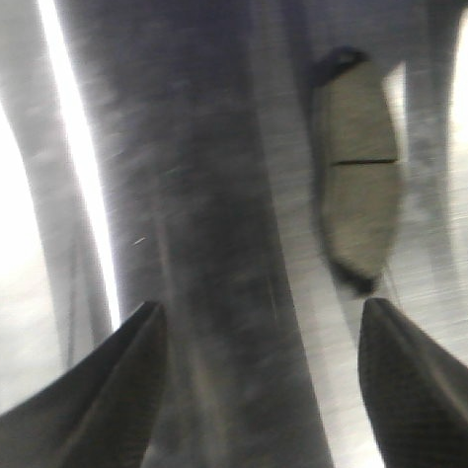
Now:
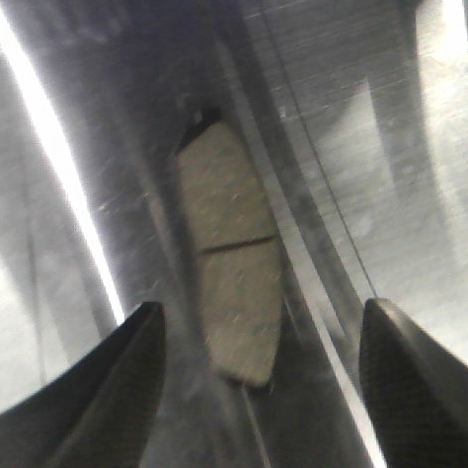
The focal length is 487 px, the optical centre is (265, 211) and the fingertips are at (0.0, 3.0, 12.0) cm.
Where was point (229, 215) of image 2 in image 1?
[365, 136]
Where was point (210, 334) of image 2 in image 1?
[337, 229]
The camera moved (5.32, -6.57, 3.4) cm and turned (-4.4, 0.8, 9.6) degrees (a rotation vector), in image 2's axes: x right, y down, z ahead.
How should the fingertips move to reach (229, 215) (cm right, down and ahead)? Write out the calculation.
Match in image 1: (365, 136)
Lens distortion: small
Corrected for the turn = (365, 136) rotated by (4.4, -0.8, -9.6) degrees = (342, 82)
Disparity in y = 82 − 215 = -133 px
Pixels from centre = 82 − 211 = -129 px
Depth = (focal length × move down − pixels from centre × move ahead) ÷ disparity = (487 × (-6.57) − (-129) × 3.4) ÷ (-133) = (-3199.59 − (-438.6)) ÷ (-133) = -2760.99 ÷ (-133) = 20.8 cm
Right of the camera = (x − centre x) × depth ÷ focal length = (229 − 265) × 20.8 ÷ 487 = -1.5 cm
Down from the camera = (y − centre y) × depth ÷ focal length = (215 − 211) × 20.8 ÷ 487 = 0.2 cm
Offset = (right, down, depth) − fingertips = (-1.5, 0.2, 20.8) − (0.0, 3.0, 12.0) = (-1.5, -2.8, 8.8) cm
If I closed now, would that point be between the fingertips? no
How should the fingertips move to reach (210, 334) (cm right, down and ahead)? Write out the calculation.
Match in image 1: (337, 229)
Lens distortion: small
Corrected for the turn = (337, 229) rotated by (4.4, -0.8, -9.6) degrees = (329, 180)
Disparity in y = 180 − 334 = -154 px
Pixels from centre = 180 − 211 = -31 px
Depth = (focal length × move down − pixels from centre × move ahead) ÷ disparity = (487 × (-6.57) − (-31) × 3.4) ÷ (-154) = (-3199.59 − (-105.4)) ÷ (-154) = -3094.19 ÷ (-154) = 20.1 cm
Right of the camera = (x − centre x) × depth ÷ focal length = (210 − 265) × 20.1 ÷ 487 = -2.3 cm
Down from the camera = (y − centre y) × depth ÷ focal length = (334 − 211) × 20.1 ÷ 487 = 5.1 cm
Offset = (right, down, depth) − fingertips = (-2.3, 5.1, 20.1) − (0.0, 3.0, 12.0) = (-2.3, 2.1, 8.1) cm
If I closed now, would that point be between the fingertips? no
